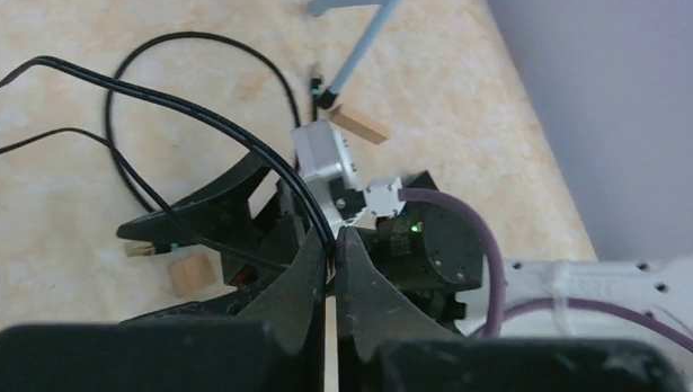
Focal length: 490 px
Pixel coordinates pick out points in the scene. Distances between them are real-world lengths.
Between pixel (90, 258) and pixel (619, 223), the distance is 84.6 centimetres.
Between pixel (196, 124) and pixel (522, 157), the distance is 54.3 centimetres.
Between pixel (394, 127) and pixel (490, 240), the distance is 33.7 centimetres.
The depth of pixel (619, 223) is 87.8 centimetres.
The depth of pixel (394, 127) minus the depth of pixel (196, 124) comes out to 16.3 centimetres.
Pixel (490, 240) and pixel (557, 181) differ in depth, and the closer of them is pixel (490, 240).
The distance from the camera to pixel (522, 157) comes out to 80.8 centimetres.
Measured from the camera, pixel (90, 258) is 40.7 centimetres away.
